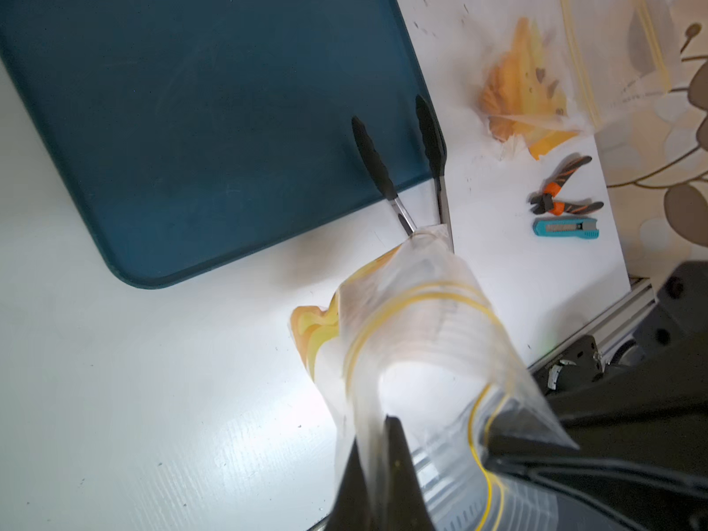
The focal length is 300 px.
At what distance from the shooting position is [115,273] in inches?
10.94

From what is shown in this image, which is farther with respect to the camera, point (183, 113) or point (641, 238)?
point (641, 238)

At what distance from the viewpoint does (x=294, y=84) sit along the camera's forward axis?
0.33m

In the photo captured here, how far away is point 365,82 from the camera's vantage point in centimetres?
35.2

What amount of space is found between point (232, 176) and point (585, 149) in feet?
1.85

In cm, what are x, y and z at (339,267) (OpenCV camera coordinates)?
(-1.5, 0.2, 34.1)

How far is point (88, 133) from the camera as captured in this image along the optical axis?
273mm

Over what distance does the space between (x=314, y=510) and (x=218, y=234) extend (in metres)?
0.29

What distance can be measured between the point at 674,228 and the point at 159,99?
77.0 centimetres

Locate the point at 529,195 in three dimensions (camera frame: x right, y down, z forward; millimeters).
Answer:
(273, -101, 436)

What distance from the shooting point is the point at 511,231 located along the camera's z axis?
42.3 cm

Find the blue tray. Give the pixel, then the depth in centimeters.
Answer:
(187, 137), 29.4 centimeters

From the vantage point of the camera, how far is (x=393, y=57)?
364 mm

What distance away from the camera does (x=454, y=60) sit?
0.40 metres

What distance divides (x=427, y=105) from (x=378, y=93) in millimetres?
61

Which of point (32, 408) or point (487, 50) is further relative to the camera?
point (487, 50)

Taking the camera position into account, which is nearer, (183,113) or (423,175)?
(183,113)

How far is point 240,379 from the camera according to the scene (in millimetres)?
308
